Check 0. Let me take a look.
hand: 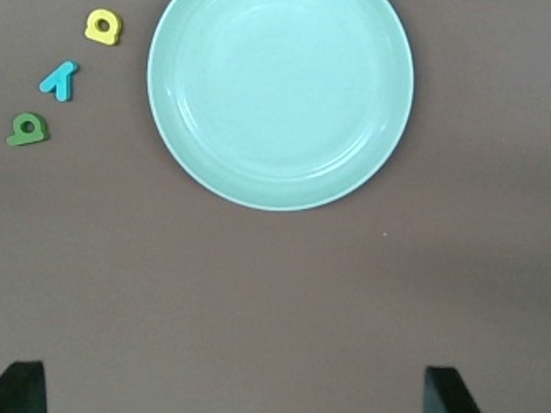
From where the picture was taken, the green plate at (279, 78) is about 49 centimetres away.
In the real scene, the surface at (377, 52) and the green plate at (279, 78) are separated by 8 centimetres, point to point.
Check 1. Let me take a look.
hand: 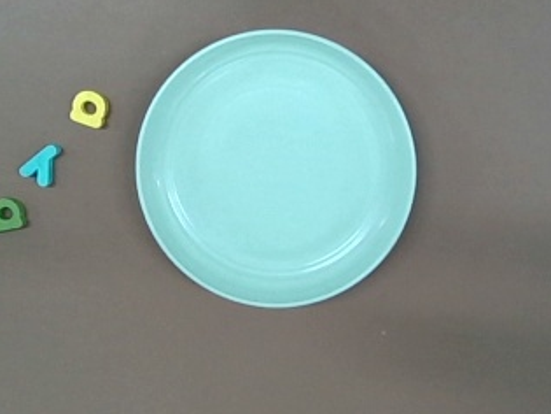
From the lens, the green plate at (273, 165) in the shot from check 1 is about 50 centimetres away.
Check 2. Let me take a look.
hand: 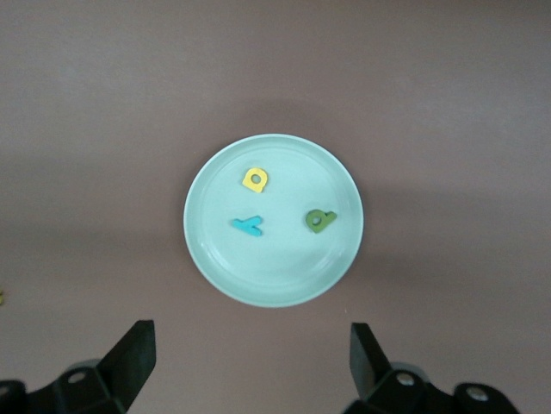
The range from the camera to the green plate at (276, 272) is 40 centimetres.
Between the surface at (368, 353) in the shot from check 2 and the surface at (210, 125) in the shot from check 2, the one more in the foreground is the surface at (368, 353) in the shot from check 2.
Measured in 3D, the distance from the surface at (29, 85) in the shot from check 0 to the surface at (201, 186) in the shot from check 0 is 16 centimetres.
